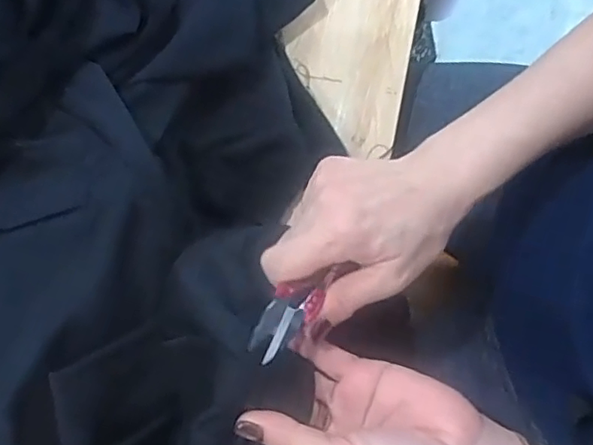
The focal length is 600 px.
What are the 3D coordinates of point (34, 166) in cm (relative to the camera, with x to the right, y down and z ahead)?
(-16.9, -3.7, 39.1)

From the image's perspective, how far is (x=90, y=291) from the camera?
38.5 cm

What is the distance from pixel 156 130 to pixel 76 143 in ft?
0.183

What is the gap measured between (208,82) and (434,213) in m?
0.215

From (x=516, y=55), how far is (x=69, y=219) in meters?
1.180

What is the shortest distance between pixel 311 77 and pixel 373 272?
0.235 meters

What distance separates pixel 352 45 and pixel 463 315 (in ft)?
0.796

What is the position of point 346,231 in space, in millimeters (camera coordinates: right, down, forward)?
(26, 4, 311)

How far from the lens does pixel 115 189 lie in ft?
1.254

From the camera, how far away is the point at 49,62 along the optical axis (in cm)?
41.3

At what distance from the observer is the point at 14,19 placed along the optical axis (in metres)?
0.370

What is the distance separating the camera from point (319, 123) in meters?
0.491

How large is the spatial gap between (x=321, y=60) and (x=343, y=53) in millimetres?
20

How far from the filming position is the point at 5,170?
39.5 centimetres

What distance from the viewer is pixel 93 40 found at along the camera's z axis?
0.420 meters

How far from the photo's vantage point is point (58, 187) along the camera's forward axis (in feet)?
1.263

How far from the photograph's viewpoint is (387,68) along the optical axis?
0.502 metres

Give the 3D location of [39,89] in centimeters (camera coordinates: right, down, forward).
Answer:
(-17.8, -9.3, 41.3)
